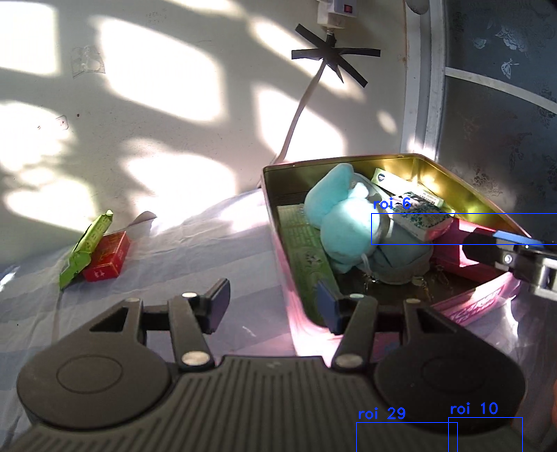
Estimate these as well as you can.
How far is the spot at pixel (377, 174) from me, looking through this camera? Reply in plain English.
Seen from the camera, the spot at pixel (377, 174) lies at a depth of 14.5 inches.
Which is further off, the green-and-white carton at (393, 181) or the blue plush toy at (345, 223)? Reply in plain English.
Depth comparison of the green-and-white carton at (393, 181) and the blue plush toy at (345, 223): the farther is the green-and-white carton.
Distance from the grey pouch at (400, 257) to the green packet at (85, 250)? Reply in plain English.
The segment joining the green packet at (85, 250) and the grey pouch at (400, 257) has a length of 15.0 inches.
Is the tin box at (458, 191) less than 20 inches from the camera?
Yes.
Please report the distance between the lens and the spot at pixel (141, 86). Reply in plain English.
From where the picture was taken, the spot at pixel (141, 86) is about 12.6 inches away.
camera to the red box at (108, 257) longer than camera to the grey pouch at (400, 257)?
Yes.
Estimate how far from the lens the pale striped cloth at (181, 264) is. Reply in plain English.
The pale striped cloth at (181, 264) sits 12.5 inches from the camera.
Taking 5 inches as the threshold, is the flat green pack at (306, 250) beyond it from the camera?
Yes.
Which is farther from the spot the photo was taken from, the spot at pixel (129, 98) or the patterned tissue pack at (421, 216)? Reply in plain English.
Given the spot at pixel (129, 98) and the patterned tissue pack at (421, 216), the farther one from the lens is the spot at pixel (129, 98).
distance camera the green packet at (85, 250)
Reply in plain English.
The green packet at (85, 250) appears at a camera distance of 10.9 inches.
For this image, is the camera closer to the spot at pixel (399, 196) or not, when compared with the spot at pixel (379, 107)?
Yes.
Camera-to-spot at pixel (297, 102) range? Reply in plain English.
The spot at pixel (297, 102) has a depth from the camera of 17.5 inches.
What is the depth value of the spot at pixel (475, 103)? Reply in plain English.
As far as I can tell, the spot at pixel (475, 103) is 16.1 inches from the camera.
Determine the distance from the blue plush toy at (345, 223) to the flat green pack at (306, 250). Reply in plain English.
The direct distance between the blue plush toy at (345, 223) and the flat green pack at (306, 250) works out to 2.2 inches.
